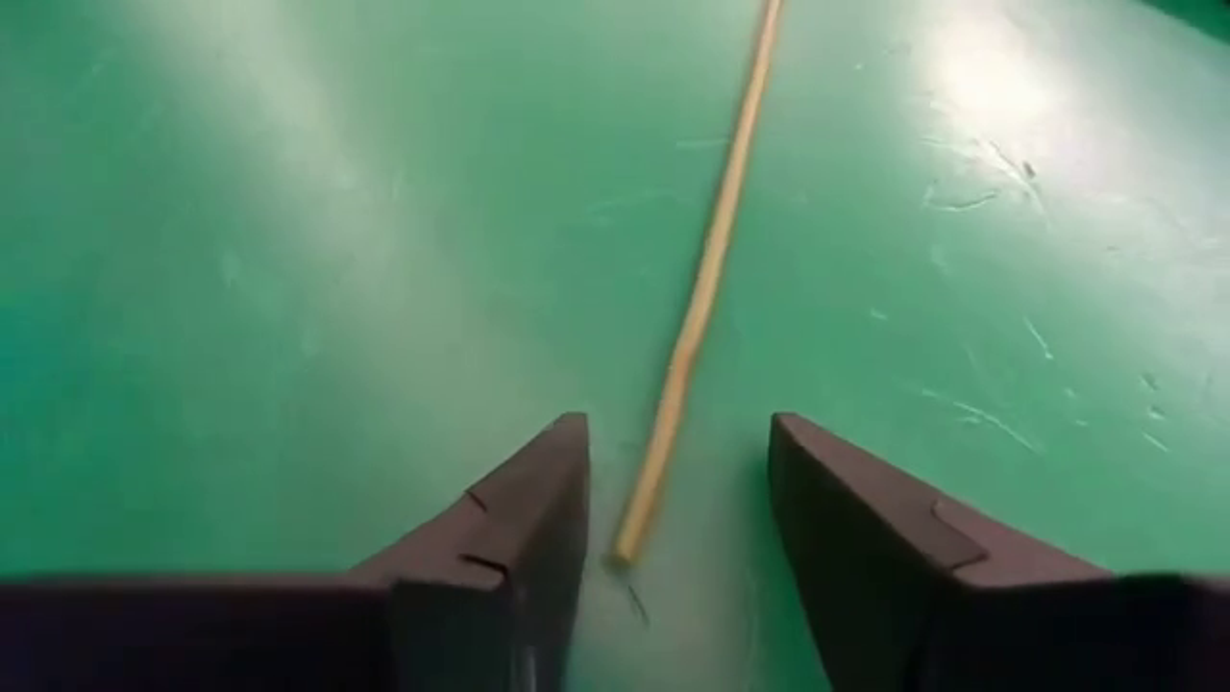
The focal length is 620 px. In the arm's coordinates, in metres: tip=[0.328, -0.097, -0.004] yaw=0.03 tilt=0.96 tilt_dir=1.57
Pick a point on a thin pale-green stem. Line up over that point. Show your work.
Thin pale-green stem: at (700, 304)
Spot straight below the gripper: (673, 450)
Gap right in the picture ≈ 0.007 m
Gap up in the picture ≈ 0.029 m
Picture right, in the arm's axes = (cos(yaw), sin(yaw)) = (cos(0.03), sin(0.03)) = (1.000, 0.030)
Picture up, in the arm's axes = (-sin(yaw), cos(yaw)) = (-0.030, 1.000)
Move = gap right · picture right + gap up · picture up = 0.007 · (1.000, 0.030) + 0.029 · (-0.030, 1.000) = (0.006, 0.029) m
Target = tip + move = (0.328, -0.097) + (0.006, 0.029) = (0.334, -0.068) m
Distance to move = √(0.006² + 0.029²) = 0.030 m
Lined up before moving (within 0.02 m)? 0.030 ≥ 0.02, so no
